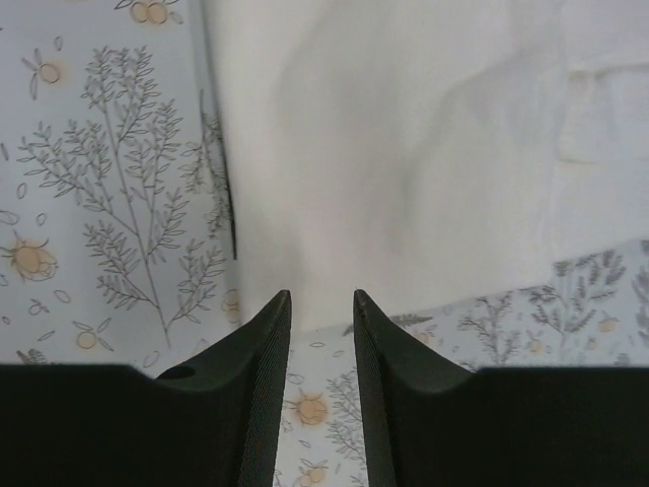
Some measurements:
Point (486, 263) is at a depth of 0.260 metres.
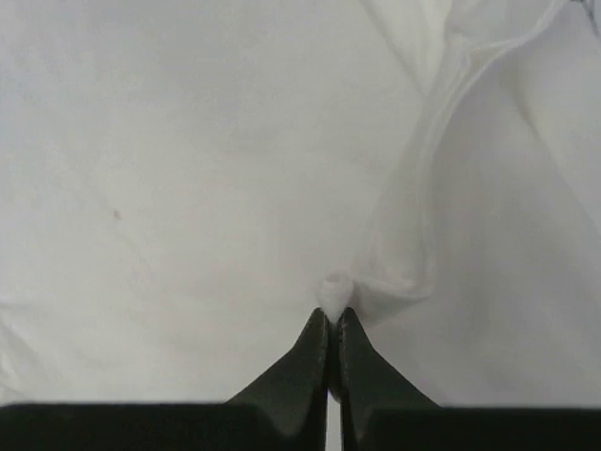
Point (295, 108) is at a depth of 0.233 metres.
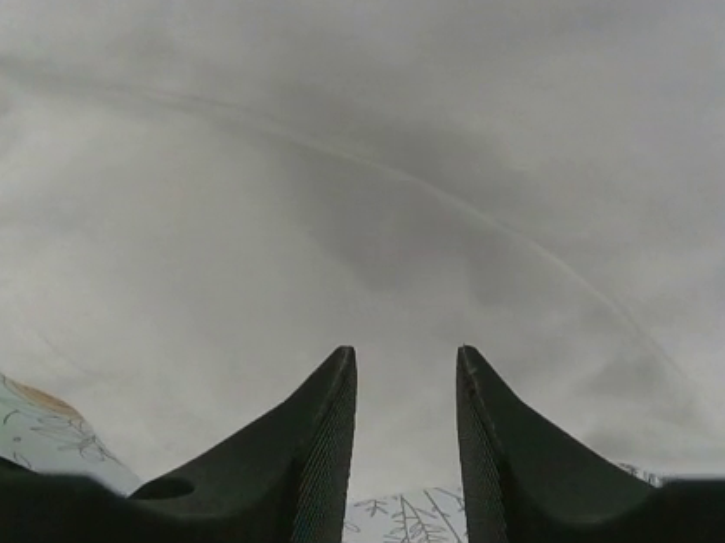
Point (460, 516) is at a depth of 0.238 metres.
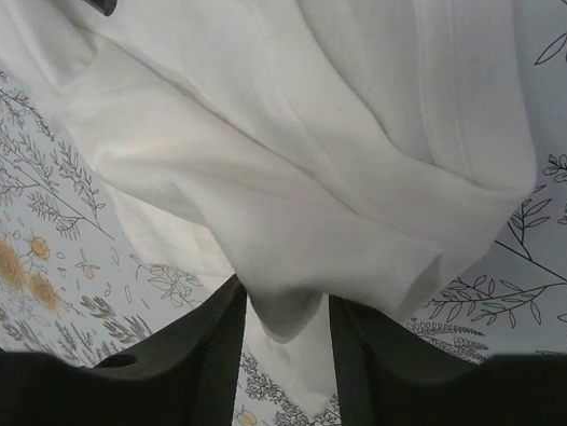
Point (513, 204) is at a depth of 0.124 metres.
